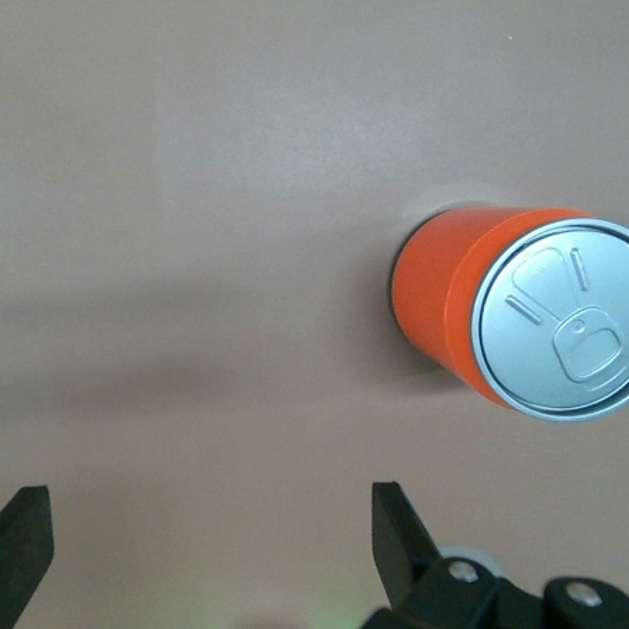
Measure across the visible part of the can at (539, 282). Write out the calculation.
True span ≈ 16.6 cm
Endpoints: (499, 404), (565, 208)
Span in pixels = √((565 - 499)² + (404 - 208)²) = 207 px
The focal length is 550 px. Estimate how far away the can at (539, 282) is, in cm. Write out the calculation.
Distance = focal length × true span / span in pixels = 550 × 16.6 / 207 = 44.1 cm
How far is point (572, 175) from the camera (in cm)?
60.7
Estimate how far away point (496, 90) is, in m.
0.592
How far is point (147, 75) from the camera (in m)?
0.587
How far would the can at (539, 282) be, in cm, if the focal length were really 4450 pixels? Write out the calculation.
Distance = focal length × true span / span in pixels = 4450 × 16.6 / 207 = 356.9 cm
